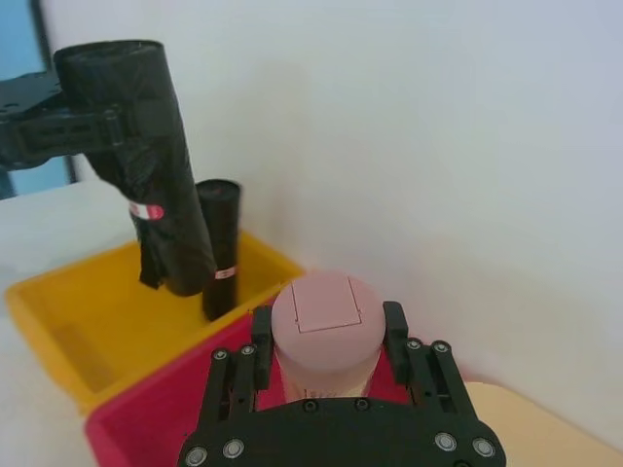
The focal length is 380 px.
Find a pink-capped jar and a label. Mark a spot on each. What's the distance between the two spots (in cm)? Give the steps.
Pink-capped jar: at (327, 315), depth ≈ 16.3 cm
Label: at (143, 211), depth ≈ 23.1 cm
Gap across the image ≈ 11.8 cm
Depth gap = 23.1 - 16.3 = 6.8 cm
Distance = sqrt(gap across the image^2 + depth gap^2) = sqrt(11.8^2 + 6.8^2) = 13.6 cm
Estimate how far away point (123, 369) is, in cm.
37.9
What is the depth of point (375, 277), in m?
0.38
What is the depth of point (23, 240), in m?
0.51
